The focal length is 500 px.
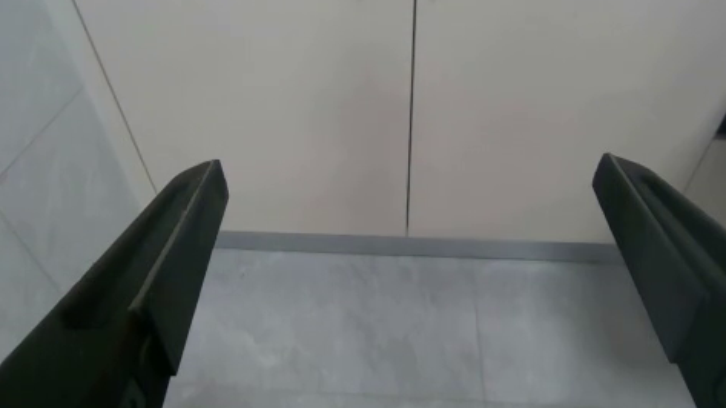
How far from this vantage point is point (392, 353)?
33.26 inches

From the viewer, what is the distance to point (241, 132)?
0.74m

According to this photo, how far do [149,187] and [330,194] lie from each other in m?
0.30

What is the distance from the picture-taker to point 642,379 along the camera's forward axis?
0.79 metres

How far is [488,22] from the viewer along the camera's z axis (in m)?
0.59

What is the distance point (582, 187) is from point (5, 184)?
77.2 centimetres

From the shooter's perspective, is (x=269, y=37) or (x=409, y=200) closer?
(x=269, y=37)

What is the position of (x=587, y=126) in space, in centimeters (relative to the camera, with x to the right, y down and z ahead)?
(31.5, -10.9, 68.8)

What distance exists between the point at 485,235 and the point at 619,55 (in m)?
0.37

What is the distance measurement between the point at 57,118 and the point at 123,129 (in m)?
0.11

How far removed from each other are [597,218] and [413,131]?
0.36 metres

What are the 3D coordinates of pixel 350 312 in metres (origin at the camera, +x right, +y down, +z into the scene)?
(-0.021, 0.195, 0.906)

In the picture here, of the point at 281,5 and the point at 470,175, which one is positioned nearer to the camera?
the point at 281,5

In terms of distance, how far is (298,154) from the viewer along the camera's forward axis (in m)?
0.76

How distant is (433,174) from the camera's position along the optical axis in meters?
0.78

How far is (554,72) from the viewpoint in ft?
2.08

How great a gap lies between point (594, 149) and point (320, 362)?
54.8 cm

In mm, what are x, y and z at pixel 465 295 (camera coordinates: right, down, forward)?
(190, 168, 920)

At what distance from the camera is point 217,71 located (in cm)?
66.7

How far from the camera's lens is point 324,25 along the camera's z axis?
0.61 meters

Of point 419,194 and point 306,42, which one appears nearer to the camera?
point 306,42
